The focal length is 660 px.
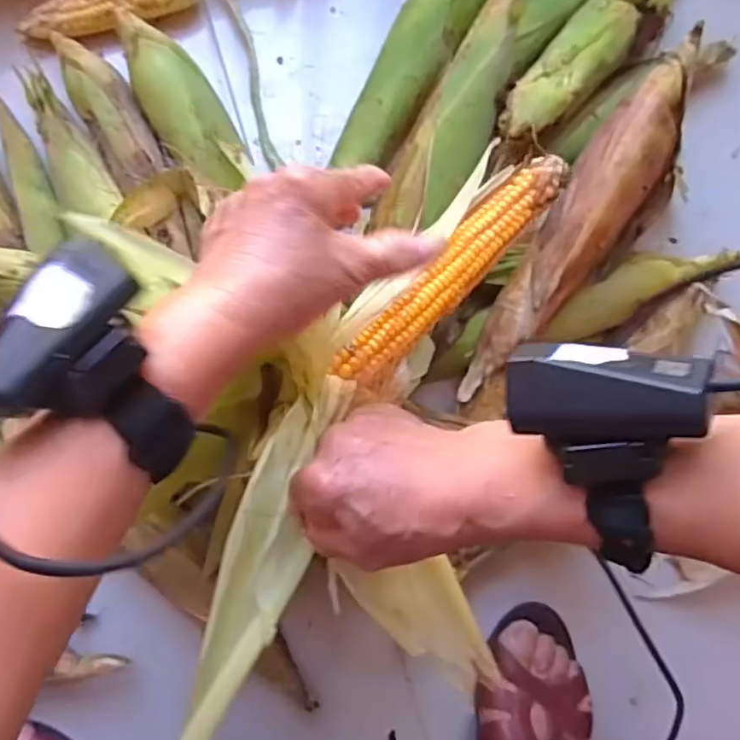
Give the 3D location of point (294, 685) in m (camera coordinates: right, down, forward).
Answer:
(-0.055, 0.232, 0.479)

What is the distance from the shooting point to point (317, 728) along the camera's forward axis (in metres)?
0.507

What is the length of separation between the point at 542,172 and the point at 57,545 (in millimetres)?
344

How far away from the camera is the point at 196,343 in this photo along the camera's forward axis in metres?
0.262

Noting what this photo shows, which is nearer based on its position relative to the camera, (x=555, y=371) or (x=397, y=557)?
(x=555, y=371)

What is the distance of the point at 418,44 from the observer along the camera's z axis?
49.0cm

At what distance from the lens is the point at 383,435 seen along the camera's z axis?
320mm

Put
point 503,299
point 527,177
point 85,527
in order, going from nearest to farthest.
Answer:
1. point 85,527
2. point 527,177
3. point 503,299

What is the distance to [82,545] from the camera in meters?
0.224

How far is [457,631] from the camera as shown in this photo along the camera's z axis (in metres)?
0.358

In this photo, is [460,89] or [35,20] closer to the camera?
[460,89]

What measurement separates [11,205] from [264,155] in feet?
0.634

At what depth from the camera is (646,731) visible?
524 mm

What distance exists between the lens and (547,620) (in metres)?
0.511

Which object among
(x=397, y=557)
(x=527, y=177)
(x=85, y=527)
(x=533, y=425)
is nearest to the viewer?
(x=85, y=527)

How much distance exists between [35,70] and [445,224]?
338mm

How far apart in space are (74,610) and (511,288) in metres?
0.338

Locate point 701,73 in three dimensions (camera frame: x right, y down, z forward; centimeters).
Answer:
(27.2, -24.4, 54.7)

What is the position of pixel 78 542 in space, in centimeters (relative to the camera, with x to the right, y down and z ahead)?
(-10.0, 5.9, 22.3)

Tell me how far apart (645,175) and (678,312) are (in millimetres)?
123

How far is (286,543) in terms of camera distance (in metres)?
0.351

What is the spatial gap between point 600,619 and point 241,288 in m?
0.446

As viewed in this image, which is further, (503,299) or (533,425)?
(503,299)
